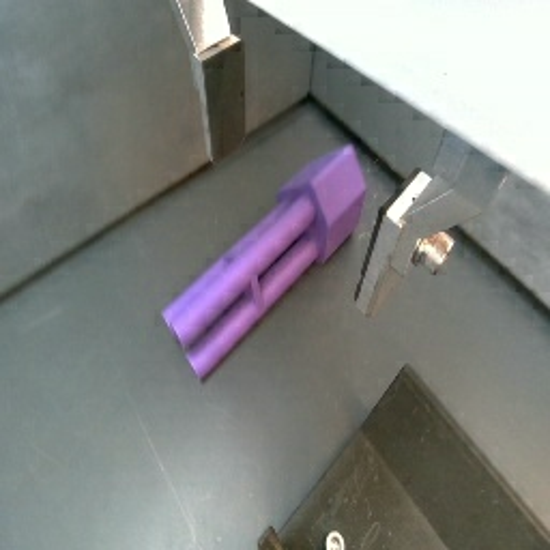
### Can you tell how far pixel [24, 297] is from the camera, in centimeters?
roughly 24.5 cm

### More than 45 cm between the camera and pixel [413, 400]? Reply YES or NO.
NO

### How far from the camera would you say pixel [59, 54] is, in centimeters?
roughly 23.9 cm

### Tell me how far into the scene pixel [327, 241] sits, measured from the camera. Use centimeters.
roughly 23.6 cm

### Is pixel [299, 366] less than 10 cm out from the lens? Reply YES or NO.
NO

